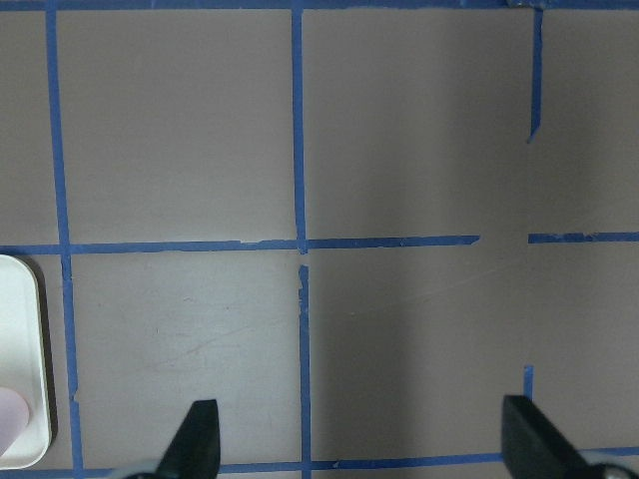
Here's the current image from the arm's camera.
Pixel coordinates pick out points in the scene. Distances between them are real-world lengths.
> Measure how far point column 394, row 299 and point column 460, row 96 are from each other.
22.2 cm
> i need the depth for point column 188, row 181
47.3 cm
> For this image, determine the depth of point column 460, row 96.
47.6 cm
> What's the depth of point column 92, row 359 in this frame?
48.4 cm
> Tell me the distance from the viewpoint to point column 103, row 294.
47.9 cm
